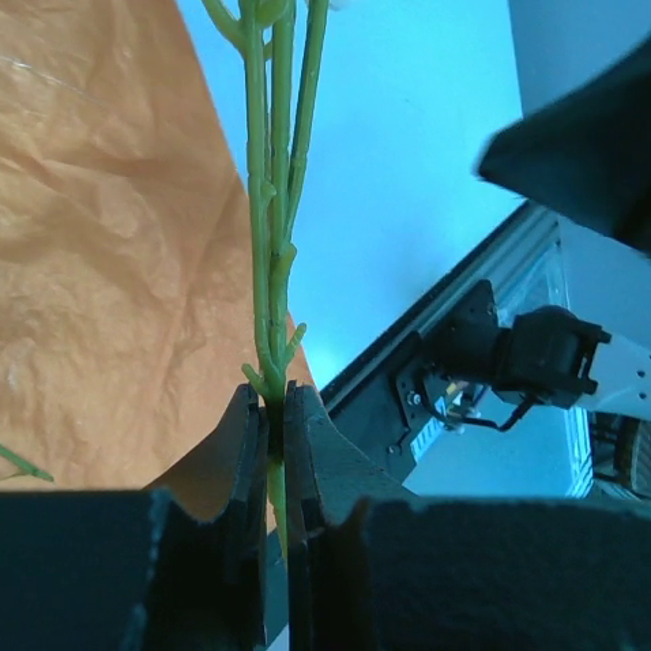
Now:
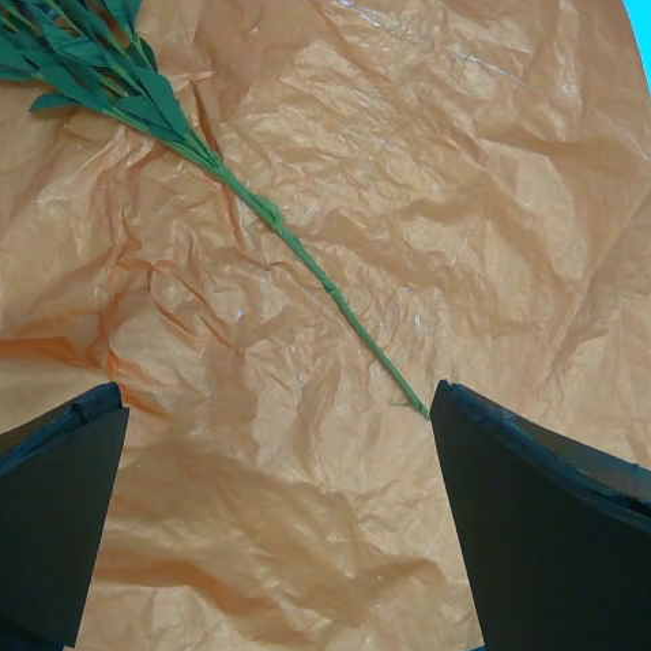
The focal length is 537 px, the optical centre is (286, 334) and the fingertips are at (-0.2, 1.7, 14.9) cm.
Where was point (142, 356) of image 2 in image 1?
out of view
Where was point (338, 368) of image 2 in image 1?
out of view
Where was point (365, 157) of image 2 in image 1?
out of view
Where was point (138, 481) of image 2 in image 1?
out of view
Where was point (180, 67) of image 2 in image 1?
out of view
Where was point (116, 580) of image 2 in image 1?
out of view
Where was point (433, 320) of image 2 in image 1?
[31, 374]
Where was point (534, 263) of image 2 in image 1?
[131, 289]
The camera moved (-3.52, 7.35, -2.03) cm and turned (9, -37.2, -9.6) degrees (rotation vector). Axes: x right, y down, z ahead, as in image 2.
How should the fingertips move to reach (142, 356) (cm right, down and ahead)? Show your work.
In image 1: out of view, so can't triangulate
Depth by eye: about 31.3 cm
Right of the camera = (x - centre x) * depth / focal length = (142 - 286) * 31.3 / 537 = -8.4 cm
Down from the camera = (y - centre y) * depth / focal length = (356 - 334) * 31.3 / 537 = 1.3 cm
Offset = (right, down, depth) - fingertips = (-8.4, 1.3, 31.3) - (-0.2, 1.7, 14.9) = (-8.2, -0.4, 16.4) cm
Would the fingertips close on that exact spot? no
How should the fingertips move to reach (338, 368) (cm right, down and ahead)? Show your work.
In image 1: out of view, so can't triangulate
Depth by eye: about 33.2 cm
Right of the camera = (x - centre x) * depth / focal length = (338 - 286) * 33.2 / 537 = 3.2 cm
Down from the camera = (y - centre y) * depth / focal length = (368 - 334) * 33.2 / 537 = 2.1 cm
Offset = (right, down, depth) - fingertips = (3.2, 2.1, 33.2) - (-0.2, 1.7, 14.9) = (3.4, 0.4, 18.3) cm
Would the fingertips close on that exact spot? no
